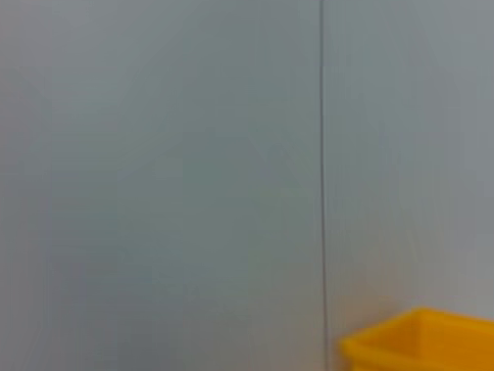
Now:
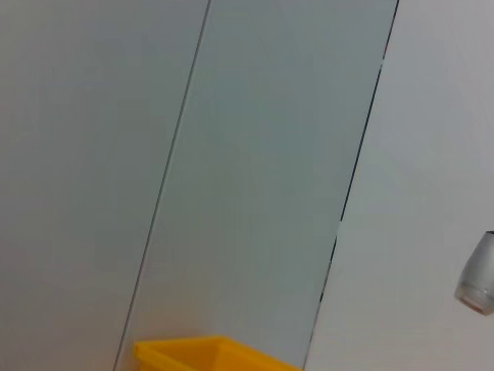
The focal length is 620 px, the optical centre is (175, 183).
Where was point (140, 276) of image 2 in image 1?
[326, 279]
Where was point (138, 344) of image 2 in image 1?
[343, 343]
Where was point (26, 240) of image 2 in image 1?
[218, 284]
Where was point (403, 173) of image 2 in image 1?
out of view
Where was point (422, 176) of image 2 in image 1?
out of view
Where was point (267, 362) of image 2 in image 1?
[476, 324]
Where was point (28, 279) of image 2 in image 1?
[230, 317]
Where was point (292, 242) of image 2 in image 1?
[463, 191]
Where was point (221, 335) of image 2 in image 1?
[418, 306]
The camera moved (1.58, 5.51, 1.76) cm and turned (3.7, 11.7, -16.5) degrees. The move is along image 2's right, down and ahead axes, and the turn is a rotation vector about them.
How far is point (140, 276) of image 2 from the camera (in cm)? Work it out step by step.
Match in image 1: (326, 279)
Lens distortion: small
With the camera's turn undone = (326, 279) rotated by (-3.7, -11.7, 16.5) degrees = (161, 338)
Shift in y = 338 − 276 = 62 px
Pixels from centre = 338 − 183 = 155 px
Depth = (focal length × move down − pixels from centre × move ahead) / shift = (620 × 5.51 − 155 × 1.76) / 62 = (3416.2 − 272.8) / 62 = 3143.4 / 62 = 50.7 cm
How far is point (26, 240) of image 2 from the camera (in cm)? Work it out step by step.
Match in image 1: (218, 284)
Lens distortion: small
With the camera's turn undone = (218, 284) rotated by (-3.7, -11.7, 16.5) degrees = (55, 316)
Shift in y = 316 − 240 = 76 px
Pixels from centre = 316 − 183 = 133 px
Depth = (focal length × move down − pixels from centre × move ahead) / shift = (620 × 5.51 − 133 × 1.76) / 76 = (3416.2 − 234.08) / 76 = 3182.12 / 76 = 41.9 cm
